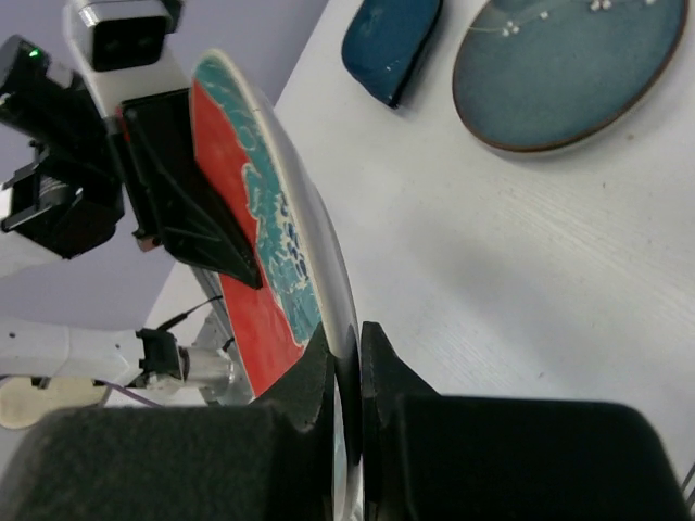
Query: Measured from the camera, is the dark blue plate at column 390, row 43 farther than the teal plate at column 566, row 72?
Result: yes
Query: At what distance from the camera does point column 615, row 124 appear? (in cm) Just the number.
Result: 39.0
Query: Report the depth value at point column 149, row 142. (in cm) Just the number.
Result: 24.2
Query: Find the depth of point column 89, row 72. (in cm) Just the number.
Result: 24.0
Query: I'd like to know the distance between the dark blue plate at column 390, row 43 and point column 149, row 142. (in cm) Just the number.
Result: 42.2
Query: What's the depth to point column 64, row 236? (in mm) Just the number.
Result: 340
